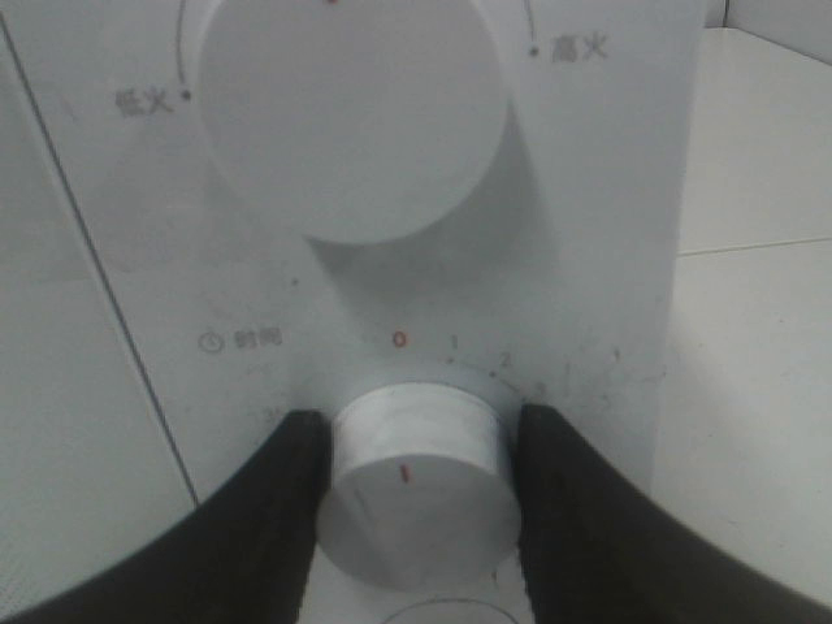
1. How long is a straight line from the fingertips to the larger power knob?
2.7 inches.
